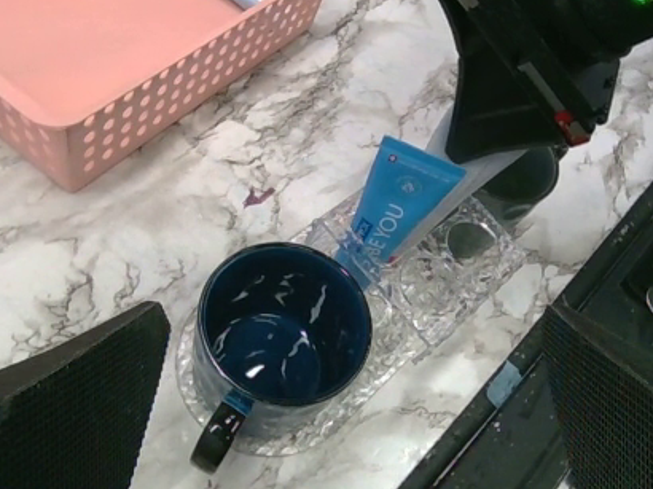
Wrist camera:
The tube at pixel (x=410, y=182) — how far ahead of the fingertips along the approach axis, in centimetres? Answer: Roughly 14.9cm.
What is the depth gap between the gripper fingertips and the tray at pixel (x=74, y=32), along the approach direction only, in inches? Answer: Roughly 13.3in.
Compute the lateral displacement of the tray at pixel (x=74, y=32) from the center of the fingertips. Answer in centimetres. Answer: Left 22.4cm.
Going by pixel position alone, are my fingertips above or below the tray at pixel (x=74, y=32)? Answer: Below.
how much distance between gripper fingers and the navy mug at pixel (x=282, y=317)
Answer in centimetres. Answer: Roughly 25.3cm.
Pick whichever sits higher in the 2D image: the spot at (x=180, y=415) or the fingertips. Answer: The fingertips.
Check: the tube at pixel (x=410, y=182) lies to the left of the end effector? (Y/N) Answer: N.
